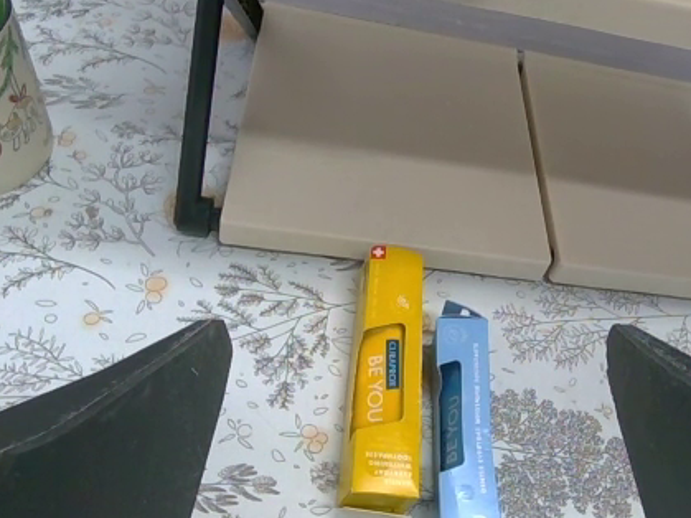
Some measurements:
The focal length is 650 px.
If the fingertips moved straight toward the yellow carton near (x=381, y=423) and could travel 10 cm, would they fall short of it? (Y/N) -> Y
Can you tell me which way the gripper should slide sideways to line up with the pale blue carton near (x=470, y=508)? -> right
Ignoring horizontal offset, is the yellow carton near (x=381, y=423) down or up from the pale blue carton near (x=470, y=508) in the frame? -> up
